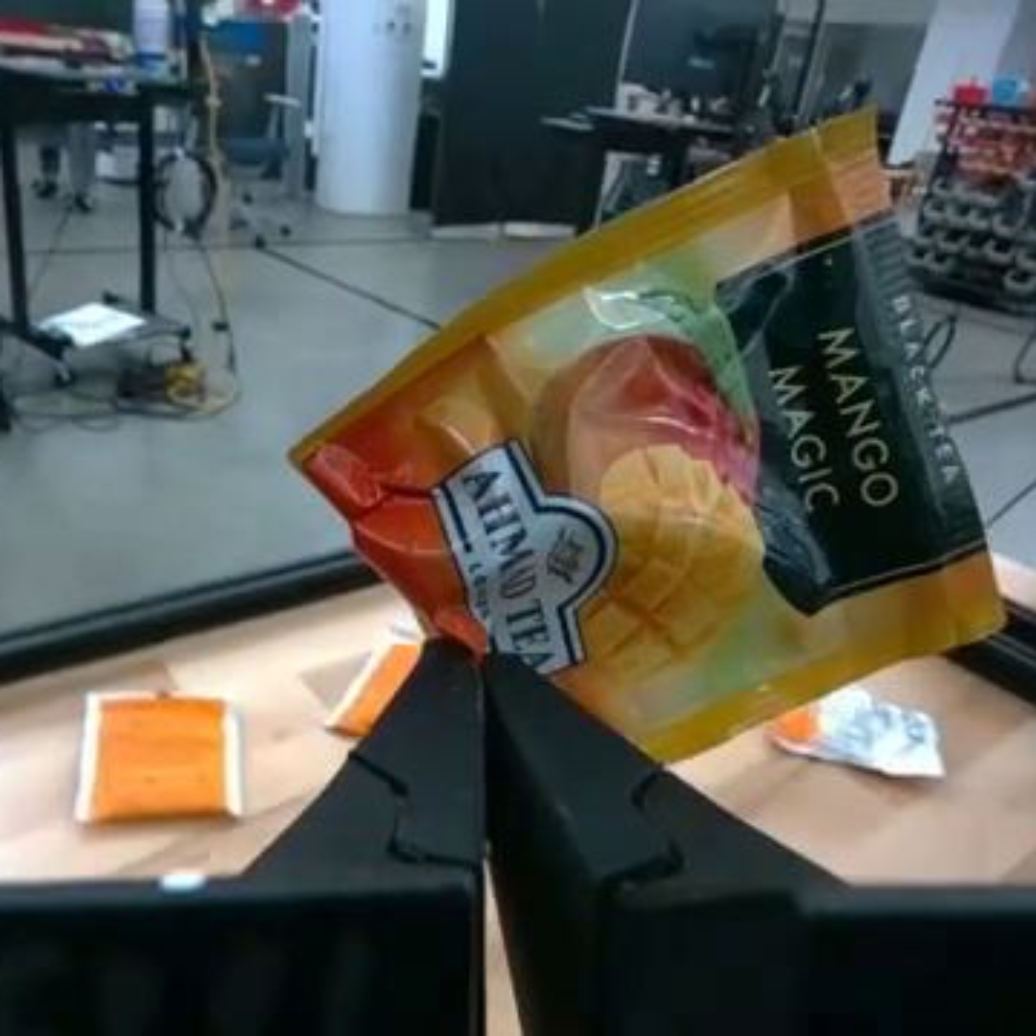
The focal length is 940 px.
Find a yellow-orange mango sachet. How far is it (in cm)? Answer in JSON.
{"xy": [683, 461], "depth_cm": 11.9}
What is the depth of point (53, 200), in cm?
465.4
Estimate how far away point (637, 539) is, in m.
0.12
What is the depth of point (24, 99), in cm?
296.9
